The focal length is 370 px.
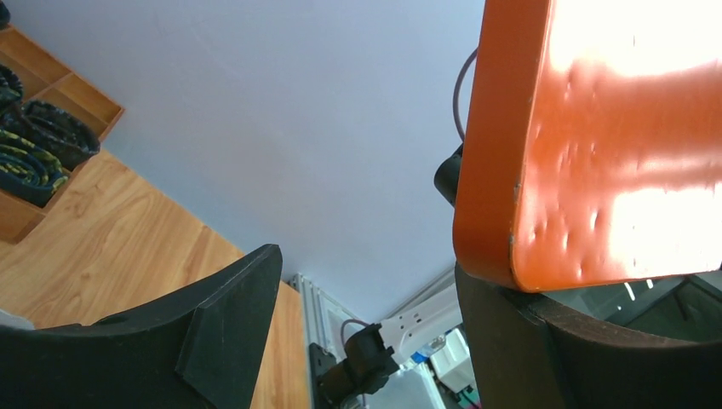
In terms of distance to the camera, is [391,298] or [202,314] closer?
[202,314]

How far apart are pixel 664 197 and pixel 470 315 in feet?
0.23

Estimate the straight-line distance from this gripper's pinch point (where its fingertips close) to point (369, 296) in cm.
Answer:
87.1

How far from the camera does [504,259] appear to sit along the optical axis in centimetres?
8.8

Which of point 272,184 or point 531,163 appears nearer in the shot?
point 531,163

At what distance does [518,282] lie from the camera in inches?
3.49

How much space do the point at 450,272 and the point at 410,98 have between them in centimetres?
49.1

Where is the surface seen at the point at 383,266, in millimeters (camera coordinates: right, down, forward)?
(41, 150, 953)

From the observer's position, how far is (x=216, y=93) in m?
0.67

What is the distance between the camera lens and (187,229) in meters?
0.64

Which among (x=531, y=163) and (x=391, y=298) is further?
(x=391, y=298)

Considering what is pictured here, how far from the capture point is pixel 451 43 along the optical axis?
2.367ft

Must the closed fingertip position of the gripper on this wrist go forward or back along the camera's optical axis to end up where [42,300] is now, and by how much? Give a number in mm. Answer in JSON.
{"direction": "forward", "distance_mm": 214}

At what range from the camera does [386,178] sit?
2.733 ft

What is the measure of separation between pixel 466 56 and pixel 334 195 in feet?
1.31

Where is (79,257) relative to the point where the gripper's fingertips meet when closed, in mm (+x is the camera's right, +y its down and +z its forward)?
(-341, 40, 281)

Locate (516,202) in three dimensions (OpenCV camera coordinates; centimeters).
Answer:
(3.4, -0.1, 8.5)

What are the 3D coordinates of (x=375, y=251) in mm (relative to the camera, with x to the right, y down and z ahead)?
(21, 109, 926)

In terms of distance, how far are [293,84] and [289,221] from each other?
0.30 meters

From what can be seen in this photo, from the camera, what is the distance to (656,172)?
0.11 m

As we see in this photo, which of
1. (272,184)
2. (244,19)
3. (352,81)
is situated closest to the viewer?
(244,19)

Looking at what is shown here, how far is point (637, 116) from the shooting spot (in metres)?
0.10

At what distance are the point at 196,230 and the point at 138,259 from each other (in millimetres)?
166

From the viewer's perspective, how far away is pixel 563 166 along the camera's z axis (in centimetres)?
9.0

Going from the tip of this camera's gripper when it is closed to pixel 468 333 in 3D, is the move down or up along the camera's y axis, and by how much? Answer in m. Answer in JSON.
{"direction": "down", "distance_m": 0.024}

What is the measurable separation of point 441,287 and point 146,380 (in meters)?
0.97

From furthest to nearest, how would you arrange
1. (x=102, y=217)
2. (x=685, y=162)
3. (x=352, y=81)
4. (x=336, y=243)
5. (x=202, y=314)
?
(x=336, y=243) > (x=352, y=81) > (x=102, y=217) > (x=685, y=162) > (x=202, y=314)
